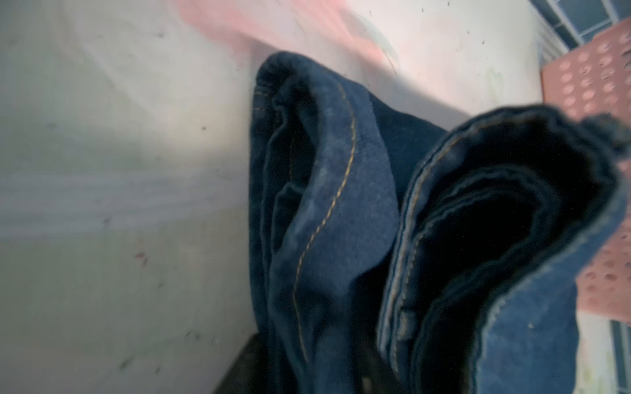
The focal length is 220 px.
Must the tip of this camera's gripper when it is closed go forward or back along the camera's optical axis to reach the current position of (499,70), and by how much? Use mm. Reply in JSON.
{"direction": "forward", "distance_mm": 148}

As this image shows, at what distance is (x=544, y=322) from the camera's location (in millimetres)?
83

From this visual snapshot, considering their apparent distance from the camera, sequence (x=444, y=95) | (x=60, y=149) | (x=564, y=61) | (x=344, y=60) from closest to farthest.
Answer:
1. (x=60, y=149)
2. (x=344, y=60)
3. (x=444, y=95)
4. (x=564, y=61)

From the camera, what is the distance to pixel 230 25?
10.4 cm

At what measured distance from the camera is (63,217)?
7.3 cm

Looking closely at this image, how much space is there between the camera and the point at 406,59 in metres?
0.17

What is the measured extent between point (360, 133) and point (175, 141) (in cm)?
7.4

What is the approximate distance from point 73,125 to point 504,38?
15.40 inches

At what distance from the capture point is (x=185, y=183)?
9.1 cm

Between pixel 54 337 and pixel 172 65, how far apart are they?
100 mm

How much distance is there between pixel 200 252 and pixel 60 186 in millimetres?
48

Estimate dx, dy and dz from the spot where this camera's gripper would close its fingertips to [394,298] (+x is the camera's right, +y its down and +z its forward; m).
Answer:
(0.038, -0.017, 0.000)

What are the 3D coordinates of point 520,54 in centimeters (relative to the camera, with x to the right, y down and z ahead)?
(26.3, -18.5, 27.4)

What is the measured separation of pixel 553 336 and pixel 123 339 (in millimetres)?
163

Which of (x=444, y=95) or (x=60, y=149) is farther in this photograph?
(x=444, y=95)

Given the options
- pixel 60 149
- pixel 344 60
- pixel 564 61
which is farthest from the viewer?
pixel 564 61

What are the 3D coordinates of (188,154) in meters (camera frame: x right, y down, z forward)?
(-0.050, -0.023, 0.092)

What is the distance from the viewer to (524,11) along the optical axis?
11.43 inches

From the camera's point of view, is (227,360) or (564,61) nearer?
(227,360)

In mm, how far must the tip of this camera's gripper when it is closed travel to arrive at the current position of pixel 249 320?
26

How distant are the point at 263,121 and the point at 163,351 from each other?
97mm

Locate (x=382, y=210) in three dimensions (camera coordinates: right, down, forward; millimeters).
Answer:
(29, -1, 86)

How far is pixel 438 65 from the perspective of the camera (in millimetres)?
187

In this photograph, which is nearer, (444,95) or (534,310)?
(534,310)

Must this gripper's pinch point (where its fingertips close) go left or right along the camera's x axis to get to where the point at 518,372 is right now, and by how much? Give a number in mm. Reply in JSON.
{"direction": "right", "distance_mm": 83}

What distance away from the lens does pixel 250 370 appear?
0.07 meters

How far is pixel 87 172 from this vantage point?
3.02 inches
